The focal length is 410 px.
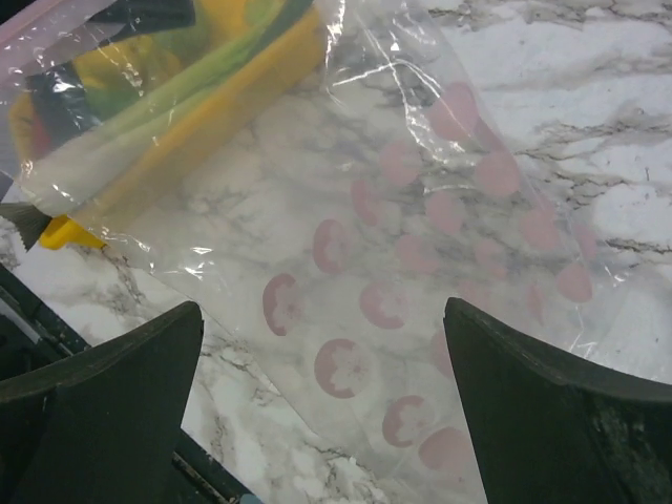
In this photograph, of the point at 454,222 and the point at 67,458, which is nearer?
the point at 67,458

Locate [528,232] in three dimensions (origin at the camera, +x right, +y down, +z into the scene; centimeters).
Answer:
(14.7, -1.7, 31.8)

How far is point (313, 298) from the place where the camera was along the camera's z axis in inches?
14.52

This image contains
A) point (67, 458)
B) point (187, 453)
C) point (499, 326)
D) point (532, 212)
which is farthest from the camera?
point (187, 453)

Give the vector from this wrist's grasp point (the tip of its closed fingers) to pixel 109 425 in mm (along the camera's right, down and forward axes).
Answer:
(-43, 17, -62)

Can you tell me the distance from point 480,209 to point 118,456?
306mm

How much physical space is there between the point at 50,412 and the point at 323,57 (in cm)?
43.6

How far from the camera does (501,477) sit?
0.097m

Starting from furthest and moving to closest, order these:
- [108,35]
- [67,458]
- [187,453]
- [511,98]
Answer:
1. [187,453]
2. [511,98]
3. [108,35]
4. [67,458]

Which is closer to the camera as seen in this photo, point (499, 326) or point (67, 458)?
point (67, 458)

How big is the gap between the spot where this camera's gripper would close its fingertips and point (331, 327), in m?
0.211

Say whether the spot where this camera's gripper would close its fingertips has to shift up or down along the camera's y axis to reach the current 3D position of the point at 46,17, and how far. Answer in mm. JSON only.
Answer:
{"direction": "up", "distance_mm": 121}

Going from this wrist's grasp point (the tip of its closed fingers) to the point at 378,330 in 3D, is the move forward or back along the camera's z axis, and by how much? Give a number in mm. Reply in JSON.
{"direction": "forward", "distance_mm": 191}

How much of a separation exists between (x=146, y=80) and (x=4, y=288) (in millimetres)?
351

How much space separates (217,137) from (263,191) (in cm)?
8.3

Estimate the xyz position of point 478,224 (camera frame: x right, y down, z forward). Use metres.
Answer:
(0.113, -0.024, 0.333)

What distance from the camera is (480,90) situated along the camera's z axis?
1.192 ft

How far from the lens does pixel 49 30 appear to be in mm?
179

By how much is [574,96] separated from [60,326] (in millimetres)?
579

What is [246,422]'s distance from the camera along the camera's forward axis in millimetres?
361

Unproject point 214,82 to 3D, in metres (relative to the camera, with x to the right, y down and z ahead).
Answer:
(-0.119, -0.165, 0.395)

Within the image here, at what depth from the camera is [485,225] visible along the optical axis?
33.1 cm

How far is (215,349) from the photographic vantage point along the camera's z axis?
0.392 m

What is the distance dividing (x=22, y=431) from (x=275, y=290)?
1.056 feet

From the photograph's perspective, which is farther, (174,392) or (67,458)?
(174,392)

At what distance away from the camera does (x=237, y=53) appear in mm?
400

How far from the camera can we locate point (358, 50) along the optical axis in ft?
1.393
